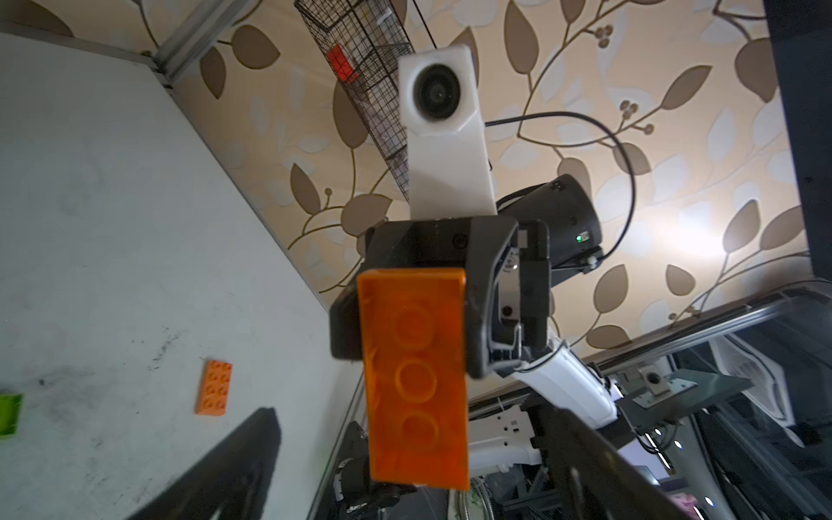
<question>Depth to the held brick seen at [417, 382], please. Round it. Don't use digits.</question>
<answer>Four inches</answer>
